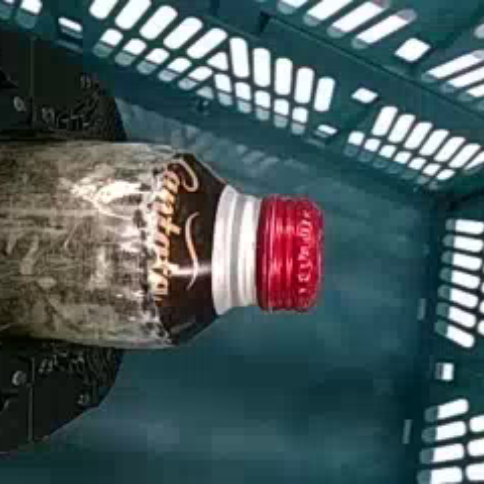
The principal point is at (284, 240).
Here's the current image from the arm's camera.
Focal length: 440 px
camera frame is x right, y down, z forward. where is the red-capped bottle, in mm? Answer: [-60, 2, 138]
